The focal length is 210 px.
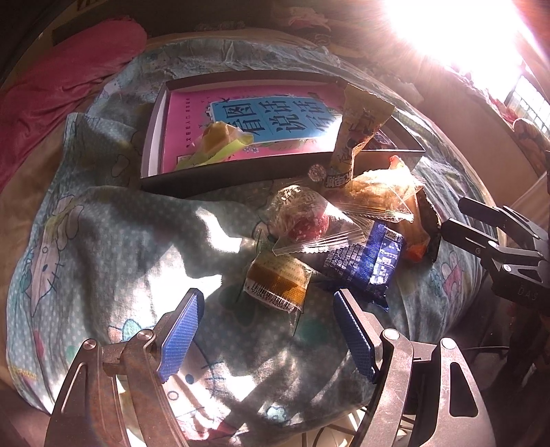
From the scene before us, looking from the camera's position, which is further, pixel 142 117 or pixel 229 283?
pixel 142 117

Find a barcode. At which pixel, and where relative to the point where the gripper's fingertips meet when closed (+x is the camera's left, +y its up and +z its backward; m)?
[276, 285], offset (-0.004, 0.006, 0.011)

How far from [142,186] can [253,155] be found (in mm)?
106

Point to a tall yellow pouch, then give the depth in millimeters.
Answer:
[357,133], 128 millimeters

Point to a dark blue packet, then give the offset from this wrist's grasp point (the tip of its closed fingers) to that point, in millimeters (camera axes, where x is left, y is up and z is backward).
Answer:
(364, 265), offset (-63, 15, 0)

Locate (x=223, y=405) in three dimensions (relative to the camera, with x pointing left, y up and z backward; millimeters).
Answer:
(31, -112, -105)

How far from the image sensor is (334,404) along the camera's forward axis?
0.393 ft

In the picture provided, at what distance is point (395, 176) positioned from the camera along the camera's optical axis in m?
0.145

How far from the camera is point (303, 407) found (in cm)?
11.5

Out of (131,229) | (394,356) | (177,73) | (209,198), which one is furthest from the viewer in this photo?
(177,73)

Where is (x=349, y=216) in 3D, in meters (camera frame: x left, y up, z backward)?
(-0.056, 0.014, -0.142)

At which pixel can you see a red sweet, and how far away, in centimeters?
[305,223], 12.9 centimeters

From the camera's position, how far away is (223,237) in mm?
143

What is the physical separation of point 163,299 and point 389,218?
6.39 inches

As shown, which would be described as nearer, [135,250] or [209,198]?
[135,250]

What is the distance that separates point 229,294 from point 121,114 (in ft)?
1.012

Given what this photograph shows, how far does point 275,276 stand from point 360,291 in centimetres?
5.8

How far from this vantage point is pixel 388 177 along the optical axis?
14.3 cm

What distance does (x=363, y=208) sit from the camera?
5.52 inches

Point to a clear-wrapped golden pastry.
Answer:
(378, 196)

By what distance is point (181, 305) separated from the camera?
0.093 m

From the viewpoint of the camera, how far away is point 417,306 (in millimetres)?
147
